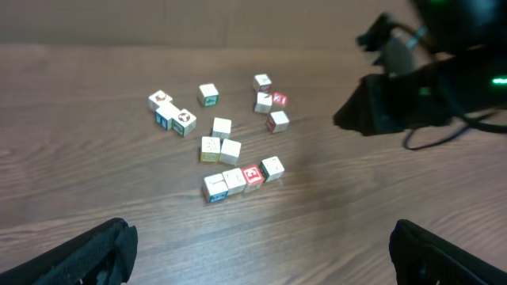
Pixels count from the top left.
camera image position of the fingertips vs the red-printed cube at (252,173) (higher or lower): lower
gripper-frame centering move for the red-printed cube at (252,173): left 0.3 centimeters; down 15.5 centimeters
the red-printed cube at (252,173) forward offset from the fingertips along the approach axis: 28.0 centimeters
